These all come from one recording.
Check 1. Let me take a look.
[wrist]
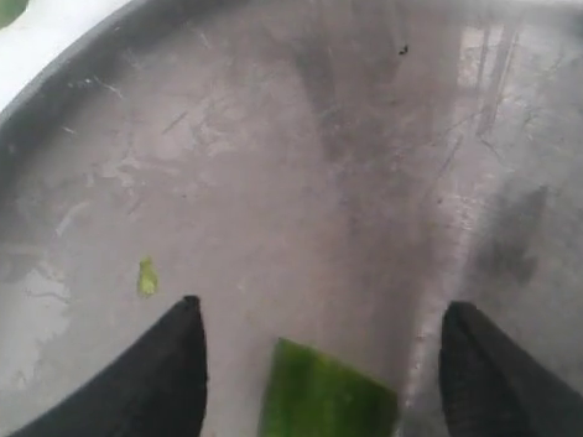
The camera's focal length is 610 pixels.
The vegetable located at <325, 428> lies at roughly 13.3 centimetres from the camera.
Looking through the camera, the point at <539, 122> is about 15.0 centimetres away.
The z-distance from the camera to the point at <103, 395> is 8.4 centimetres.
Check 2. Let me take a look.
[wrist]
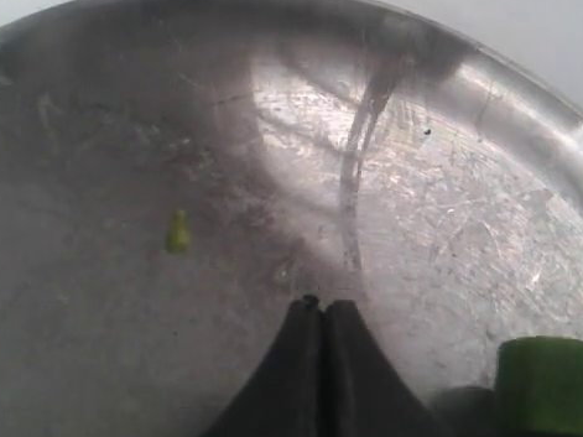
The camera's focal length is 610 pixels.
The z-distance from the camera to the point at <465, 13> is 24.3 centimetres.
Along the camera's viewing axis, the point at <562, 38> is 26.5 centimetres out.
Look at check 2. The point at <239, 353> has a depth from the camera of 13.6 centimetres.
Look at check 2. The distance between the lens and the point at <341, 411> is 8.0 centimetres.
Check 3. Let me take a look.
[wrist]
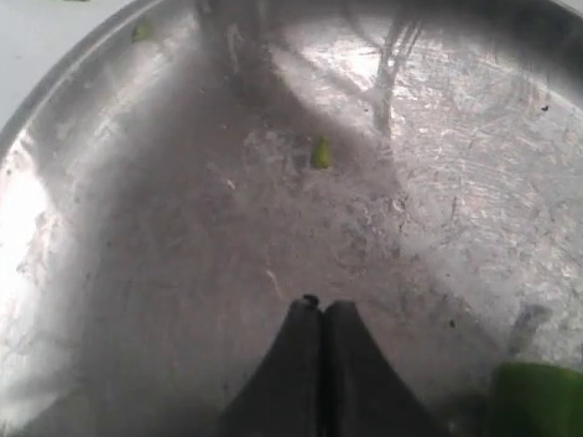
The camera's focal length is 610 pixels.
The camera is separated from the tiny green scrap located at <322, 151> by 18.5 centimetres.
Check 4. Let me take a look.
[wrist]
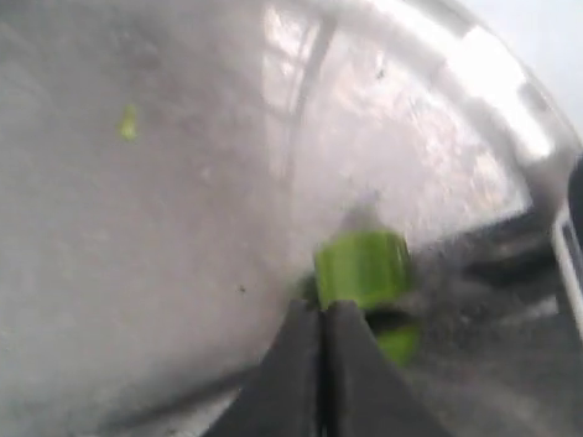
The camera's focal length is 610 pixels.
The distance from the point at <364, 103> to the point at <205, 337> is 10.3 centimetres.
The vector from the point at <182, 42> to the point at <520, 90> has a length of 14.0 centimetres.
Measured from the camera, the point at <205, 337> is 17.4 centimetres away.
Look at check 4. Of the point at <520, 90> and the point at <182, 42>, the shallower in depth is the point at <182, 42>.
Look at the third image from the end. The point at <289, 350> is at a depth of 9.5 centimetres.
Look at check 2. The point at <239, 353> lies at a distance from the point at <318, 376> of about 4.9 centimetres.
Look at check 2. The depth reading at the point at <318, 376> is 8.9 centimetres.
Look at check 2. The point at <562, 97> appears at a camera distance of 22.2 centimetres.
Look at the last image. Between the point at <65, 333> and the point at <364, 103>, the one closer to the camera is the point at <65, 333>.
